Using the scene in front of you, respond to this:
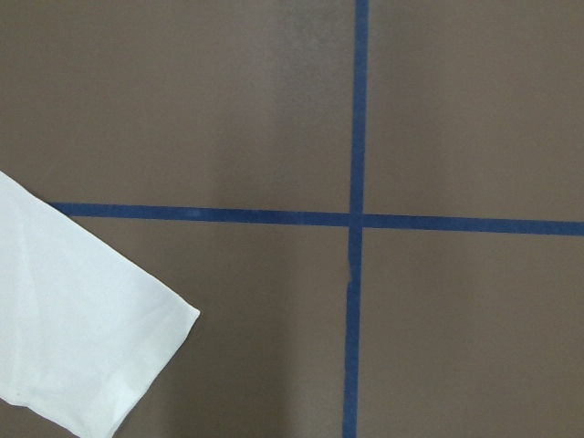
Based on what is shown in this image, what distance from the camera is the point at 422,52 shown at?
31.2 cm

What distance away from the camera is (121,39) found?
32.5cm

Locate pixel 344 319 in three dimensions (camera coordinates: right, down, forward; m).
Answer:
(0.037, 0.073, 0.303)

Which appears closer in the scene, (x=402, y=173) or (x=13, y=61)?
(x=402, y=173)

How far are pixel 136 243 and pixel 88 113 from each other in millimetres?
107

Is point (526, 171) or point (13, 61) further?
point (13, 61)

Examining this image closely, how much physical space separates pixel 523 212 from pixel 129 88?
1.001ft

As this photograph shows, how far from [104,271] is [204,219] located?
84 millimetres

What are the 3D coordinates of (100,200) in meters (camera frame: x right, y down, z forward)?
(-0.145, -0.013, 0.317)

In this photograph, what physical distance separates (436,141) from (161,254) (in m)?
0.218

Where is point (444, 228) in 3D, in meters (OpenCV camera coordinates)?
(0.109, 0.008, 0.303)

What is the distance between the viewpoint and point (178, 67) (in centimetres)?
32.1

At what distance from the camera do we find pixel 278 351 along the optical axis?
0.304 meters

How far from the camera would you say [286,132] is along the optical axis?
31.3 cm

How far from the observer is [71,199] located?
31.9 centimetres

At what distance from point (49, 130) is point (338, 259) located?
24.1 cm

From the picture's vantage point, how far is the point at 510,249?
30.0 centimetres

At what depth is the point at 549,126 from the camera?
304mm

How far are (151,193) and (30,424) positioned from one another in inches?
7.56

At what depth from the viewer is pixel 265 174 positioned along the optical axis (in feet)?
1.024
